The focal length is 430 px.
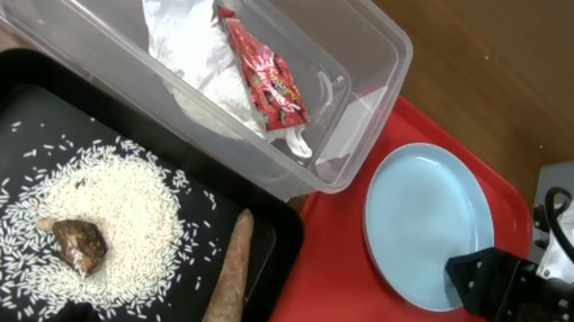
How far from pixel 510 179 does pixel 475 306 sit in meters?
0.24

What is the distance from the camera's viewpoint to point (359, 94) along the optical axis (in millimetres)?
435

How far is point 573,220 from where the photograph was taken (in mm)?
375

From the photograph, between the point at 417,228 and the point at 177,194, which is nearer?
the point at 177,194

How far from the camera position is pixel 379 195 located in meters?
0.45

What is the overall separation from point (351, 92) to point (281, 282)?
220 millimetres

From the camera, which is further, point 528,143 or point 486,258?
point 528,143

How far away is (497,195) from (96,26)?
19.32 inches

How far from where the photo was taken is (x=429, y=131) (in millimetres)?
507

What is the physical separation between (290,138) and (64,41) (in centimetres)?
20.1

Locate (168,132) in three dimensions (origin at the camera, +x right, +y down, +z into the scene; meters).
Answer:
(-0.094, -0.022, 0.346)

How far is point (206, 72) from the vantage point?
385 millimetres

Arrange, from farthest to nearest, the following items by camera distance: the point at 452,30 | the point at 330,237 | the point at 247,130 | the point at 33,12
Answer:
1. the point at 452,30
2. the point at 330,237
3. the point at 33,12
4. the point at 247,130

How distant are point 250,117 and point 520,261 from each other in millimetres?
275

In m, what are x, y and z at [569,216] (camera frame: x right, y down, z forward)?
(0.262, 0.051, 0.376)

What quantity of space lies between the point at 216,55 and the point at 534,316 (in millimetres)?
352

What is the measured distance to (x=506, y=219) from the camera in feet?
1.75

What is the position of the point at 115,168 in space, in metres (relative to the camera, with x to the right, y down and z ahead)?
(-0.138, 0.006, 0.352)

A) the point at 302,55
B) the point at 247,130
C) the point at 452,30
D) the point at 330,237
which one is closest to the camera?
the point at 247,130

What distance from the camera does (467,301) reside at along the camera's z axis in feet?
1.30

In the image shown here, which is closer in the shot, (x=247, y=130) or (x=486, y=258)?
(x=247, y=130)

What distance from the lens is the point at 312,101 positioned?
1.480ft

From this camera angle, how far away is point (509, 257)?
0.38 meters
